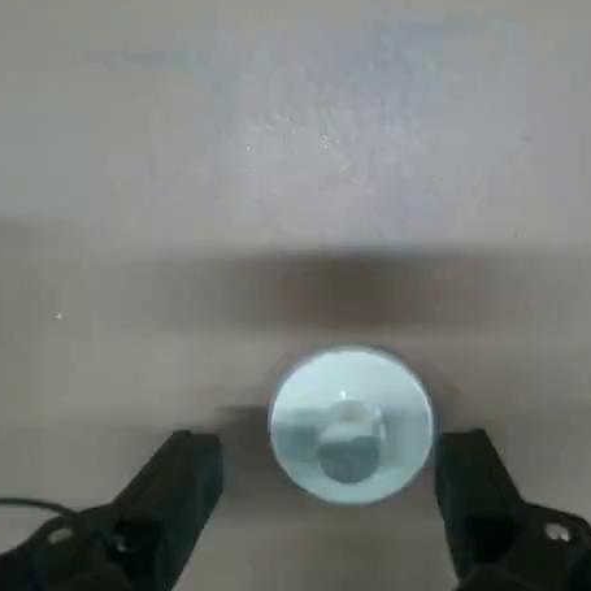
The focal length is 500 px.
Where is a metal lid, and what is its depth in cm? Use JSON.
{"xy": [350, 422], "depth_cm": 17.5}
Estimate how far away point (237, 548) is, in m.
0.20
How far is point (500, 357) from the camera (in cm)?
19.0
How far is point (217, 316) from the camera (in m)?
0.19
